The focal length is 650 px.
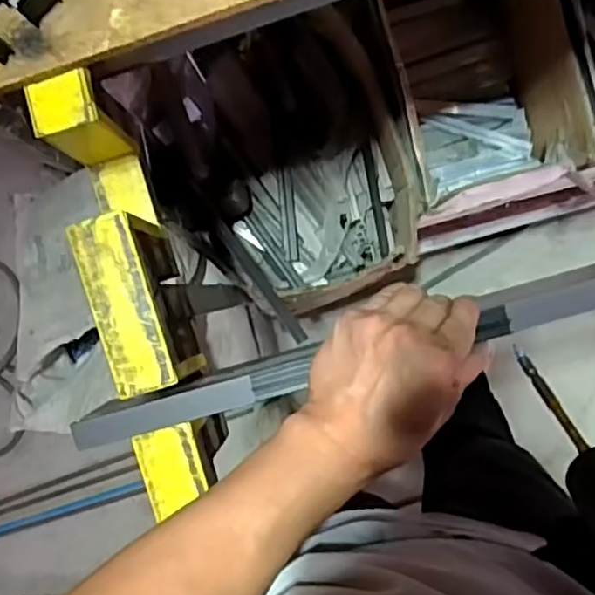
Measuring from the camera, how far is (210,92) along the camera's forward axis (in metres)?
0.972

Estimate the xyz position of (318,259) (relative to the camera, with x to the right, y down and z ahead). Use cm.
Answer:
(2.9, -5.5, 98.6)

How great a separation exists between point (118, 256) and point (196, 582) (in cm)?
22.3

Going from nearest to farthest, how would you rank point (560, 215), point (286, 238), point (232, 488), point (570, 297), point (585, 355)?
1. point (232, 488)
2. point (570, 297)
3. point (286, 238)
4. point (560, 215)
5. point (585, 355)

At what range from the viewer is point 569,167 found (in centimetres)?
86.6

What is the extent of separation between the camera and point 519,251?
1.297 meters

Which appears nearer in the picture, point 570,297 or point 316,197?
point 570,297

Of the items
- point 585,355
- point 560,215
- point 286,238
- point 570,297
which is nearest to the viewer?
point 570,297

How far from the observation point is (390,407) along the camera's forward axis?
372 mm

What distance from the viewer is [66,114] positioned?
44.6cm

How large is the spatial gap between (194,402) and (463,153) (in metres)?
0.678

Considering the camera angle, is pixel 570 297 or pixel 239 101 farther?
pixel 239 101

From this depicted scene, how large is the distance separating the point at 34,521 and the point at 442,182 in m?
1.161

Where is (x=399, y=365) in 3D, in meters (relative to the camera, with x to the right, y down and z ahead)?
(0.057, 0.039, 0.369)

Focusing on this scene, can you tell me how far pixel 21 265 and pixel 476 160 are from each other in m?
0.762

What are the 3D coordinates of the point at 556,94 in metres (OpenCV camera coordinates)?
(0.327, -0.255, 0.871)

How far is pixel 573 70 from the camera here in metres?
0.823

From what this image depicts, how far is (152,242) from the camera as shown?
1.665 feet

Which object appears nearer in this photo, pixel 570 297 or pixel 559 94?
pixel 570 297

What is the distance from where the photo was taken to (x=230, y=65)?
0.993 metres

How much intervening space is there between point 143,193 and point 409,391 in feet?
0.956

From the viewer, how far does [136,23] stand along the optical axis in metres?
0.431

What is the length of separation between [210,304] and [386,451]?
0.479m
